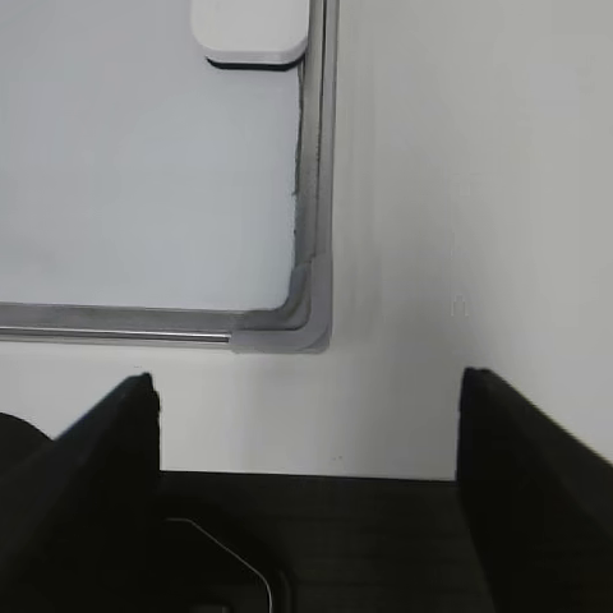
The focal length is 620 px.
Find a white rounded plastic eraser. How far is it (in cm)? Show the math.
Location: (239, 32)
Edge pixels: (194, 33), (308, 33)
Size in pixels = 308 - 194 = 114 px
True size ~ 6.1 cm
Distance = focal length * true size / size in pixels = 620 * 6.1 / 114 = 33.2 cm
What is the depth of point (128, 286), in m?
0.32
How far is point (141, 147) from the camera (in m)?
0.34
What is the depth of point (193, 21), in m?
0.34
